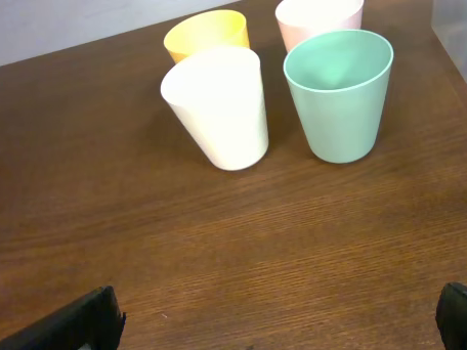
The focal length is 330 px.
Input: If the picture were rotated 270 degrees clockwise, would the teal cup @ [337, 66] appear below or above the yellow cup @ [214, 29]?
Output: above
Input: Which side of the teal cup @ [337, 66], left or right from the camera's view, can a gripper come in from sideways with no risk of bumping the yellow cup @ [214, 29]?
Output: right
